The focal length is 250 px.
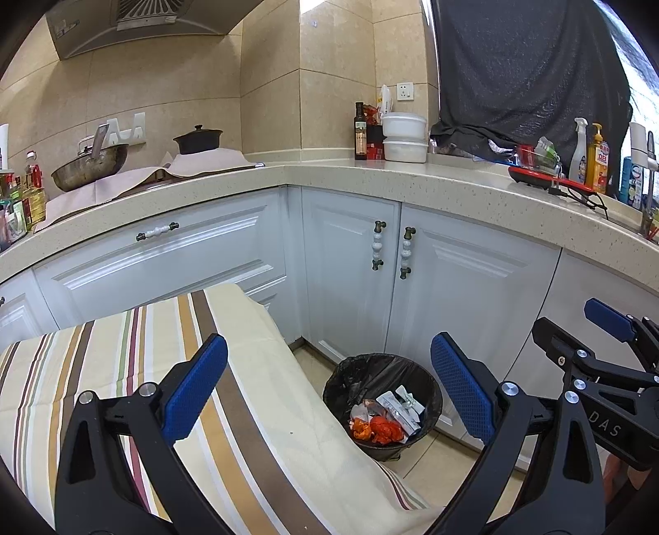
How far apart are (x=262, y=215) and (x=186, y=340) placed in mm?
478

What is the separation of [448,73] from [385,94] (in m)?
0.324

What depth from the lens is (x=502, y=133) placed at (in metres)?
0.693

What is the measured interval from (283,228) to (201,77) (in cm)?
89.5

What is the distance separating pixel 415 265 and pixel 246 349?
0.385m

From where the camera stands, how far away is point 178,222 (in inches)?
21.98

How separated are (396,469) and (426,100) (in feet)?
4.505

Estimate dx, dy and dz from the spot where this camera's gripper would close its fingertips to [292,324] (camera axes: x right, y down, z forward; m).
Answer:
(-0.151, 0.200, 0.863)

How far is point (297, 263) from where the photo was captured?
0.871m

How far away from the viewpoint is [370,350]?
74.9cm

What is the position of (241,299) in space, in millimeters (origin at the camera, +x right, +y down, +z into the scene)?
(-170, 63, 465)

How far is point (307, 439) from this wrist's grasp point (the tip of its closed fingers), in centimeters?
17.2

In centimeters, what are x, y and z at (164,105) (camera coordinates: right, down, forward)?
(-73.8, -71.3, 78.2)

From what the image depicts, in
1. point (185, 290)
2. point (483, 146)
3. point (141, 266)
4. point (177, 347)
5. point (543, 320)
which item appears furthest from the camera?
point (483, 146)

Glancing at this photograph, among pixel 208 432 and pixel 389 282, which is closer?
pixel 208 432

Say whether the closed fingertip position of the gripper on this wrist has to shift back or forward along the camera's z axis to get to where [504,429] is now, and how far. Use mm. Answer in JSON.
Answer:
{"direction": "back", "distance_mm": 82}

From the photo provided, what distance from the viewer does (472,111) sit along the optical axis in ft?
2.550

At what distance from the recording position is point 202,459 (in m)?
0.182

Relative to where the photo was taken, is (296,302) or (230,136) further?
(230,136)

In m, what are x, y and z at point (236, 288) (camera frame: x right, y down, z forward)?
(-0.195, 0.046, 0.503)

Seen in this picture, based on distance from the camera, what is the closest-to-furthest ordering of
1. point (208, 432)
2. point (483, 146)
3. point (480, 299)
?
point (208, 432) < point (480, 299) < point (483, 146)

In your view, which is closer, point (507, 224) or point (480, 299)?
point (507, 224)

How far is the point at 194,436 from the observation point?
20.6cm

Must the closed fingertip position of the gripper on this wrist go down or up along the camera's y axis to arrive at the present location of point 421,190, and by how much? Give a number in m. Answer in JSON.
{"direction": "up", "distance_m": 0.175}

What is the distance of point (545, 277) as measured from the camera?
328mm

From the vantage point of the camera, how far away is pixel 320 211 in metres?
0.705

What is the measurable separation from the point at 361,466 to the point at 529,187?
67.5cm
